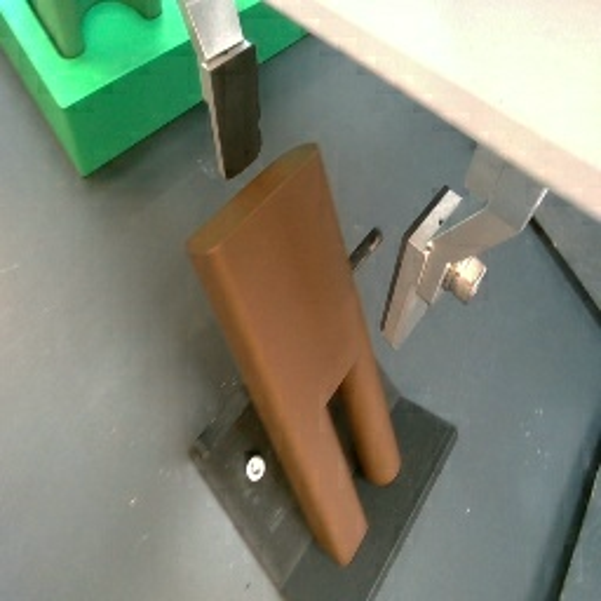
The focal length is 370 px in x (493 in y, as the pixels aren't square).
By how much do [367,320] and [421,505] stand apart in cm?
9.8

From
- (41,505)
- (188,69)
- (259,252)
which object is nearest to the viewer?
(259,252)

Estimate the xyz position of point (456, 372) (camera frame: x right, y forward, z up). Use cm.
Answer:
(12.4, 27.8, -4.1)

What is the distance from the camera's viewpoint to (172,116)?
0.818ft

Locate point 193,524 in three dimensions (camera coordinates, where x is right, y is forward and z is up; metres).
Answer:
(-0.054, 0.199, -0.092)

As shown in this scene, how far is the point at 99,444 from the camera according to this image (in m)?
0.194

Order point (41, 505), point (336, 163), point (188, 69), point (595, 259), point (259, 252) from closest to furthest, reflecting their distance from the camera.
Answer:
point (259, 252) < point (41, 505) < point (188, 69) < point (336, 163) < point (595, 259)

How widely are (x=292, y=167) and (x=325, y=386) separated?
0.072 metres

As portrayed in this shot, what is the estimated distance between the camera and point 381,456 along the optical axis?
0.206m

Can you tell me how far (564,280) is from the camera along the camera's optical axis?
1.118 feet

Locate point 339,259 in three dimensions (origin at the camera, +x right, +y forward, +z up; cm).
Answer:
(2.0, 15.9, 1.3)

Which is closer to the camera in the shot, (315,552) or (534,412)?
(315,552)

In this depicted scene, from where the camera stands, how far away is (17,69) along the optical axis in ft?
0.728

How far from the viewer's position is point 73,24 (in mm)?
180

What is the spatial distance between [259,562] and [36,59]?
0.228 meters

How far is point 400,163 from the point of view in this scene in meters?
0.312

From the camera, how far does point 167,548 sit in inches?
7.58

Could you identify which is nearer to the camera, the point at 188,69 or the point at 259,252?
the point at 259,252

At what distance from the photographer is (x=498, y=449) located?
0.272 meters

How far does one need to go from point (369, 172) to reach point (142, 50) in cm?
17.7

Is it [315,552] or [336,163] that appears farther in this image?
[336,163]

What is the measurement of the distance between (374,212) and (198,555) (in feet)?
0.705

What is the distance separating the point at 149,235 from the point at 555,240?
348 mm
